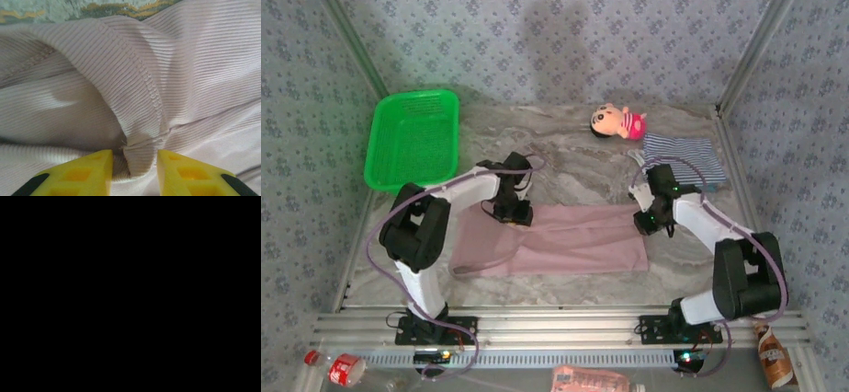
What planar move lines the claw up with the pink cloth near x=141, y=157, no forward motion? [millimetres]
right: 4 millimeters, then up: 1 millimeter
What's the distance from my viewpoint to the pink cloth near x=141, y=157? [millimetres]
93 millimeters
